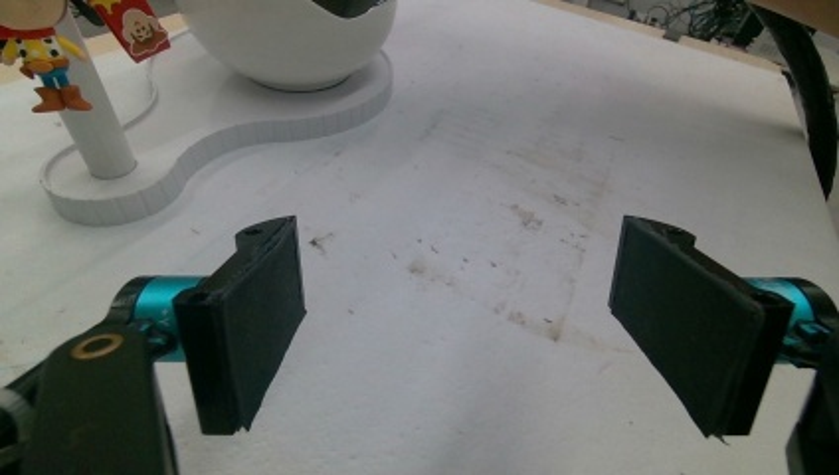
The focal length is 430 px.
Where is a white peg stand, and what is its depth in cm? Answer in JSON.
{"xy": [216, 113], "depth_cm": 25.7}
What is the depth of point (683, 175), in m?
0.303
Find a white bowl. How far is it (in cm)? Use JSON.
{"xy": [287, 44], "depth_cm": 24.2}
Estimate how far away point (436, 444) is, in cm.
14.5
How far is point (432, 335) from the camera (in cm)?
17.8
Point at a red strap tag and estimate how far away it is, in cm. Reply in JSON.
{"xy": [143, 46], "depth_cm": 17.8}
